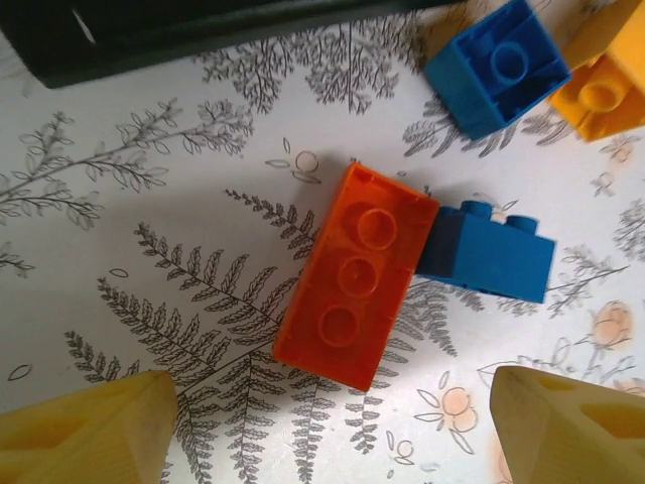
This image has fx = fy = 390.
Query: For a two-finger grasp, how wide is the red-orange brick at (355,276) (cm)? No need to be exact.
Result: 3
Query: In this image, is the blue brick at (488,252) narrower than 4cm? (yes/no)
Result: Yes
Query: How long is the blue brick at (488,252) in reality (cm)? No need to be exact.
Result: 4
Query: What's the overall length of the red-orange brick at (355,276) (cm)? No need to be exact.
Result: 6
